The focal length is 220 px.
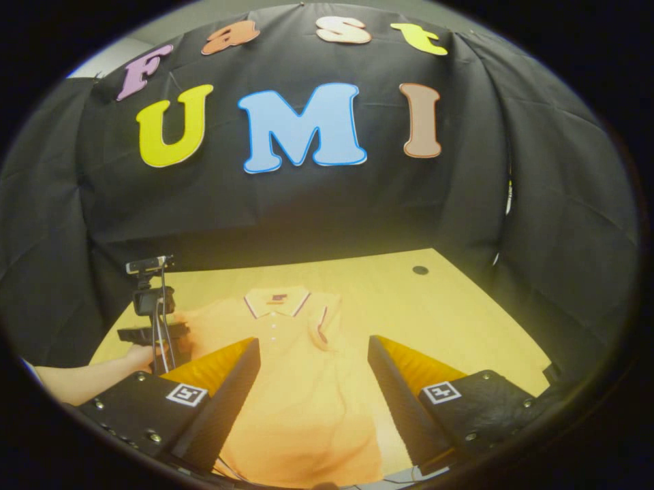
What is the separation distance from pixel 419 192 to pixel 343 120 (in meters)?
0.36

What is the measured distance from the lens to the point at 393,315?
0.49 metres

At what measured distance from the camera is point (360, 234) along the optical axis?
2.386 feet

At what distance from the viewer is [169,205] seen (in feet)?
1.90

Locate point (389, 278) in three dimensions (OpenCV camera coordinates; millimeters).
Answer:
(193, 116, 644)

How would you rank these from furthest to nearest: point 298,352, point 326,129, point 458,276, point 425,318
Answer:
point 458,276 → point 326,129 → point 425,318 → point 298,352

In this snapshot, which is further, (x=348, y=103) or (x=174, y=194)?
(x=174, y=194)

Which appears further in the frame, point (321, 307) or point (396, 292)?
point (396, 292)

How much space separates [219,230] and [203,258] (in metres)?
0.15

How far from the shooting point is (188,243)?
0.65m

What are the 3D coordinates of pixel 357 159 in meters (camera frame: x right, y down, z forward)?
(0.092, -0.283, 0.587)

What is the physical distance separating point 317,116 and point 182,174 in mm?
460

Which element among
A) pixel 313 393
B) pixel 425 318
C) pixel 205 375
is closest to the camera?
pixel 205 375

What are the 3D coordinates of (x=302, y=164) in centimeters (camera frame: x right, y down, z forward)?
(-6.8, -26.3, 58.1)

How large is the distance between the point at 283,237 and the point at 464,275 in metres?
0.62

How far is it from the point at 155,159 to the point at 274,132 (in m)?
0.41

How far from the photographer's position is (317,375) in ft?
1.12

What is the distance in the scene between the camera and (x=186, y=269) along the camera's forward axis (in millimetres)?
703

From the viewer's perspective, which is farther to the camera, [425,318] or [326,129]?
[326,129]

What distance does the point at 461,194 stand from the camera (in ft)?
2.13

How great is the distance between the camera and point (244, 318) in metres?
0.48

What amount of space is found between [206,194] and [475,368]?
884 mm

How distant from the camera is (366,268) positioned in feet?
2.32
